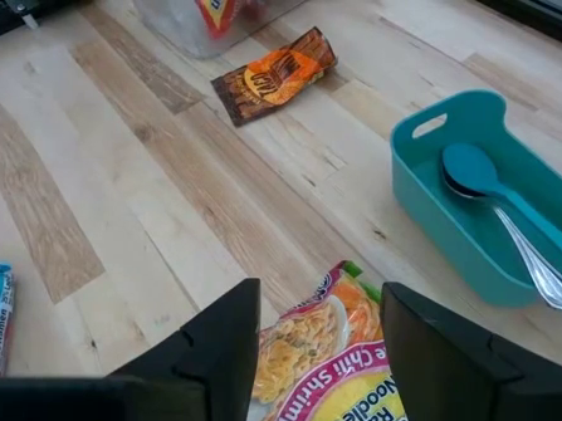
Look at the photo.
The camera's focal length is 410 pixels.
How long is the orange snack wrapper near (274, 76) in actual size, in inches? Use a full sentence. The actual length of the orange snack wrapper near (274, 76) is close to 4.8in.
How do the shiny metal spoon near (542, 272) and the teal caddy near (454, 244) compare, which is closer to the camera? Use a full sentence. The nearer to the camera, of the shiny metal spoon near (542, 272) and the teal caddy near (454, 244), is the shiny metal spoon.
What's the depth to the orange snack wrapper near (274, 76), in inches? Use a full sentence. Looking through the camera, the orange snack wrapper near (274, 76) is about 16.7in away.
